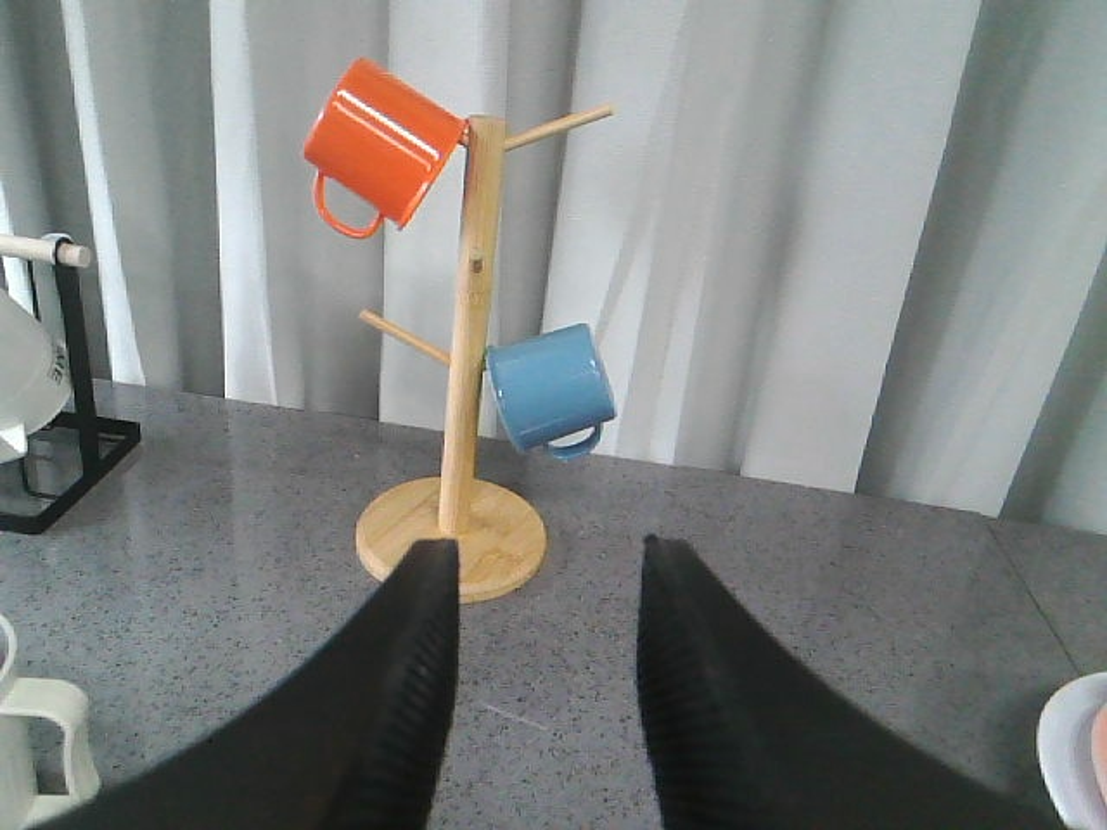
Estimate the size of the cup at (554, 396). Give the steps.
True size ≈ 7.2 cm
Edge pixels: (498, 412), (608, 382)
Size in the image = √((608 - 498)² + (412 - 382)²) = 114 px
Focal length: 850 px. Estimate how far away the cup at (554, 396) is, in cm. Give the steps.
Distance from the camera = focal length × true size / size in the image = 850 × 7.2 / 114 = 53.7 cm
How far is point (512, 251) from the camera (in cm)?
68.2
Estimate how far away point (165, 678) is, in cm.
46.9
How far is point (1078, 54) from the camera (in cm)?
55.4
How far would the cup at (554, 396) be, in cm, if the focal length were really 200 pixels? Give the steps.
Distance from the camera = focal length × true size / size in the image = 200 × 7.2 / 114 = 12.6 cm
